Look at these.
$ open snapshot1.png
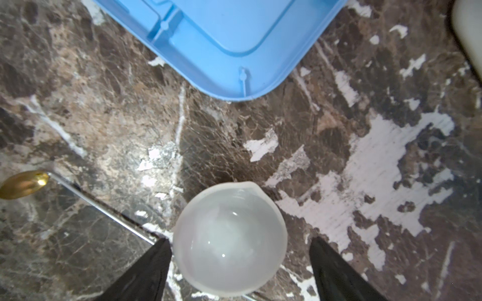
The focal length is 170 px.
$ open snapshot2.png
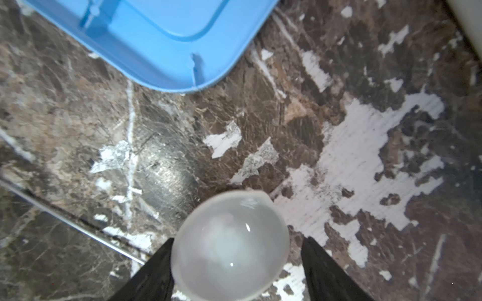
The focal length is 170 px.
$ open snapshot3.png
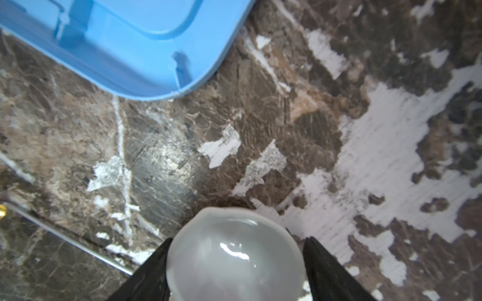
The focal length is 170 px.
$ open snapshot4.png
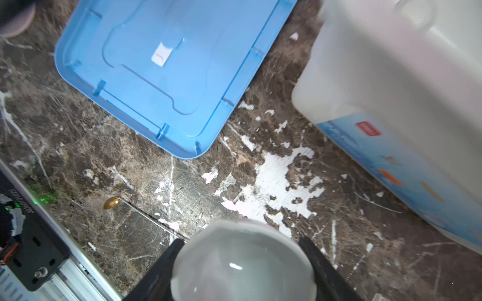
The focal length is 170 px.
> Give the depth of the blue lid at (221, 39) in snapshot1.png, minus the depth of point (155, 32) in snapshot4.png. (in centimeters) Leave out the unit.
-13.3
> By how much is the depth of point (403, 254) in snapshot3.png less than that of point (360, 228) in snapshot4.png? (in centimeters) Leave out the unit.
12.7
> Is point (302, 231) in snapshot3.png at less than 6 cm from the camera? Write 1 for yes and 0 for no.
0
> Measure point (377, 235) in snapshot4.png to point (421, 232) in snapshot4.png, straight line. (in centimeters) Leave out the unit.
5.7
